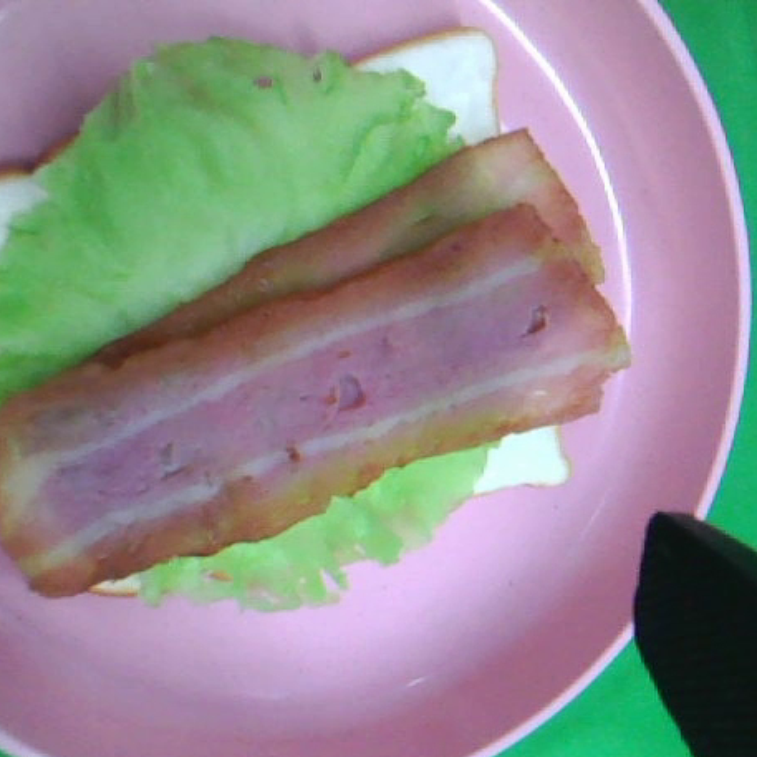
Left of the end effector or right of it, where's the plate at [451, 650]?
Right.
Left of the end effector or right of it, where's the bacon at [192, 448]?
Left.
How far should the end effector advance along its axis to be level with the plate at [451, 650]? Say it as you would aloud.
Seven centimetres.
